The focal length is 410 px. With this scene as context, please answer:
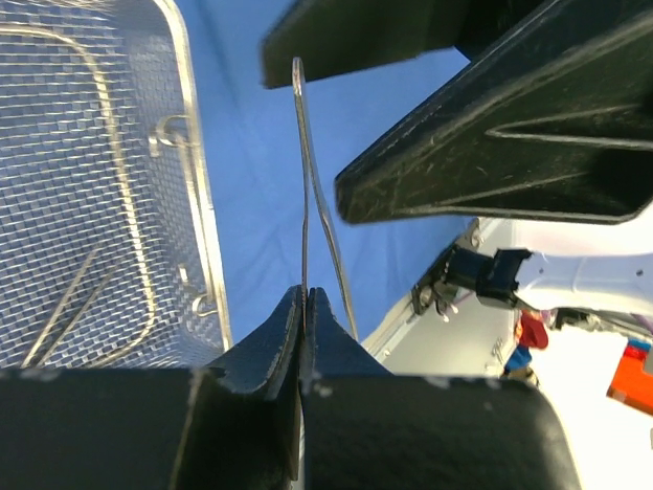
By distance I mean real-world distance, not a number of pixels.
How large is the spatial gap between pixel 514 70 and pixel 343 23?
0.068 m

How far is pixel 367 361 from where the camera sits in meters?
0.081

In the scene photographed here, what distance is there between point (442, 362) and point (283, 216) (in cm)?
51.9

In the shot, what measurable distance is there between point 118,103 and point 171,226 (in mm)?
82

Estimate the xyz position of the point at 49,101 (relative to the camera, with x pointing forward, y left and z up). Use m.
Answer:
(0.228, 0.155, 0.081)

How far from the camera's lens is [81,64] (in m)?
0.234

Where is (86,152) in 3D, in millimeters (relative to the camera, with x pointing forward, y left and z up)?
(247, 146, 56)

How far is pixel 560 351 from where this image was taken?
2.186 metres

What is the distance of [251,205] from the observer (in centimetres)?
34.8

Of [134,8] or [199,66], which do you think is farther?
[199,66]

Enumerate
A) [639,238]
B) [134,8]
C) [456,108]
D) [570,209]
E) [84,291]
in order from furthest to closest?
1. [639,238]
2. [84,291]
3. [134,8]
4. [570,209]
5. [456,108]

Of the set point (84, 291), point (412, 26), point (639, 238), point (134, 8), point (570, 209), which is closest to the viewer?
point (570, 209)

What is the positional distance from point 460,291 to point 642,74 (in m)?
0.679

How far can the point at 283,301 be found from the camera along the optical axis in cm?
12.6

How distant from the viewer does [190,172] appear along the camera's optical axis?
0.230 metres

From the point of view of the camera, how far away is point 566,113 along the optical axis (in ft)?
0.296

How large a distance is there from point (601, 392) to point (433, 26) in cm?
251.7

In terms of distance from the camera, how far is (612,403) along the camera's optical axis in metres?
2.061

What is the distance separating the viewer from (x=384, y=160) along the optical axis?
3.49 inches

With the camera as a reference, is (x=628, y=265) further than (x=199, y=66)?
Yes

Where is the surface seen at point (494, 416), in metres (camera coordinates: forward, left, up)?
(0.031, -0.013, -0.013)

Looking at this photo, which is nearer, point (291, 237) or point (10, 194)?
point (10, 194)
